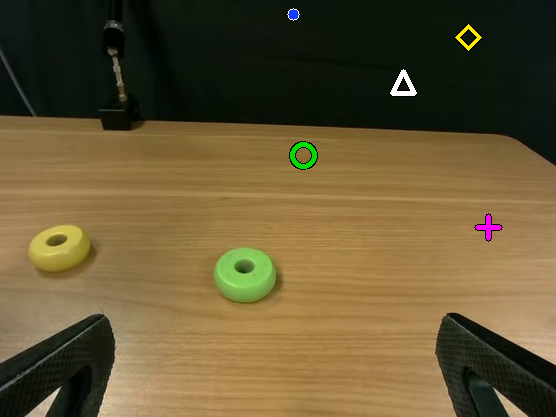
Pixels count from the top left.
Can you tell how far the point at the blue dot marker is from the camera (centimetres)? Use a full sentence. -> The depth of the point at the blue dot marker is 57.0 cm.
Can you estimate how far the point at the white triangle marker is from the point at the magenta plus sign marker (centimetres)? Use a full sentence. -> The estimated distance from the point at the white triangle marker to the point at the magenta plus sign marker is 35.2 cm.
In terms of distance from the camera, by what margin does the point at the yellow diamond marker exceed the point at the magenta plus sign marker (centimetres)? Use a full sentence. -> Behind the point at the magenta plus sign marker, at a greater camera distance, sits the point at the yellow diamond marker, by 19.4 cm.
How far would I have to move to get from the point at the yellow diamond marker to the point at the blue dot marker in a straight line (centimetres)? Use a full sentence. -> The 3D distance between the point at the yellow diamond marker and the point at the blue dot marker comes to 30.5 cm.
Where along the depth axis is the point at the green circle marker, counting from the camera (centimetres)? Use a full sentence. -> Looking through the camera, the point at the green circle marker is about 50.7 cm away.
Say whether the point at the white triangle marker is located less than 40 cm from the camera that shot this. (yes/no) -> no
